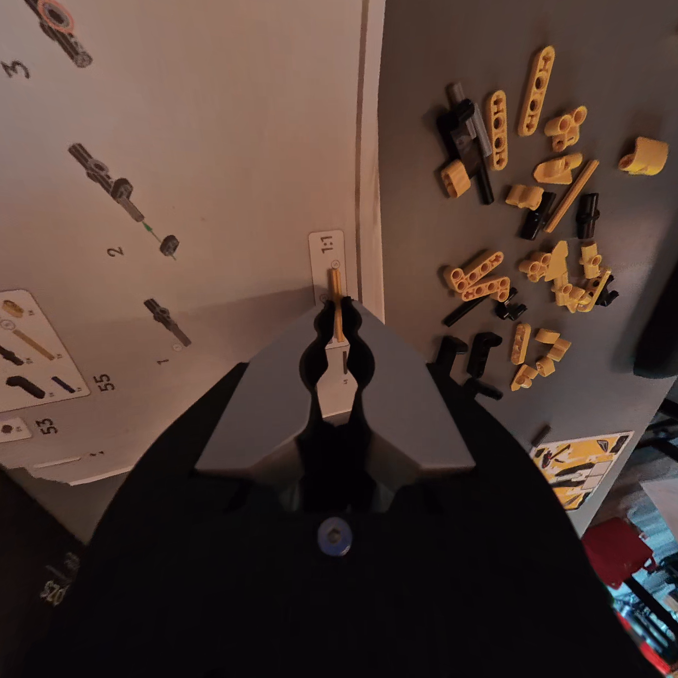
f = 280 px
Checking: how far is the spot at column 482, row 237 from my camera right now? I'd say 15.9 cm.
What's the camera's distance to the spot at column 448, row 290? The depth is 16.8 cm.
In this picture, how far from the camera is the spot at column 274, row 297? Depth: 14.2 cm.
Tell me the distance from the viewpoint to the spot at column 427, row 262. 15.7 cm or so.
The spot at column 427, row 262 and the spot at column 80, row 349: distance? Best guess: 17.5 cm.
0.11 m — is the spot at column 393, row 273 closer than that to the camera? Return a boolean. False
